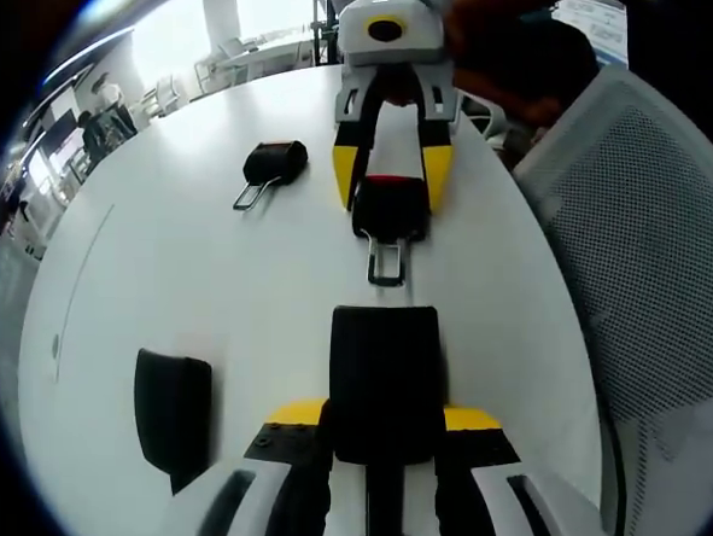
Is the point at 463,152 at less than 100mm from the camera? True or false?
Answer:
false
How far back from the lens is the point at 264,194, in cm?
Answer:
Maybe 21.1cm.
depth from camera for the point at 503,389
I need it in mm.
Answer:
Approximately 113mm.
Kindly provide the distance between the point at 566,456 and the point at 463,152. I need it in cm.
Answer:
approx 28.1cm
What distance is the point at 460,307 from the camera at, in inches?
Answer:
That's 5.6in.
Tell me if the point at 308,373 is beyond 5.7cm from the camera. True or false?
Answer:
true
